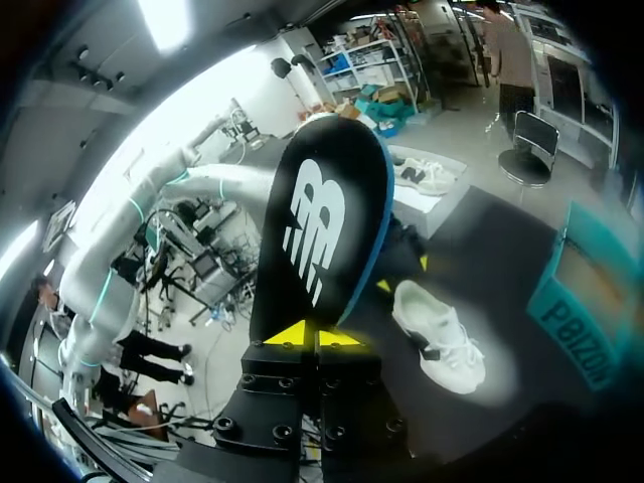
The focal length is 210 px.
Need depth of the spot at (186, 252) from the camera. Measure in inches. Approx. 75.5 in
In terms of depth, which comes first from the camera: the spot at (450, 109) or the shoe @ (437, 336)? The shoe @ (437, 336)
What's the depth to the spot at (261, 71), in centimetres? Approx. 330.1 cm
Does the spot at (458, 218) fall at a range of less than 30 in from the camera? Yes
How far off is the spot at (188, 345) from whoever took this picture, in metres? Approx. 1.828 m
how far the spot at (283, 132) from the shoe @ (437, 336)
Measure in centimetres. Approx. 506.2 cm
